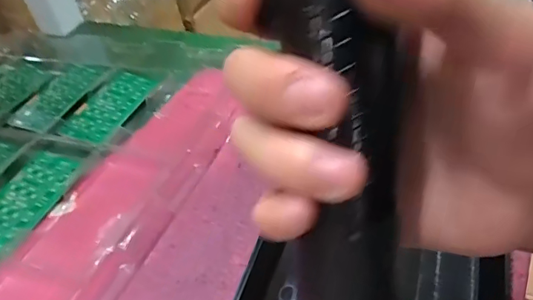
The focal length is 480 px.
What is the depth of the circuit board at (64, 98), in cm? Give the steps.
Endpoints: (23, 129), (94, 65)
Actual span: about 9.4 cm
Span in pixels = sqrt((94 - 23)^2 + (129 - 65)^2) = 96 px
Distance = focal length * actual span / span in pixels = 480 * 9.4 / 96 = 47.0 cm
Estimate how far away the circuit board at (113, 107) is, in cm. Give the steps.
Endpoints: (75, 139), (143, 76)
Actual span: about 8.6 cm
Span in pixels = sqrt((143 - 75)^2 + (139 - 76)^2) = 93 px
Distance = focal length * actual span / span in pixels = 480 * 8.6 / 93 = 44.4 cm
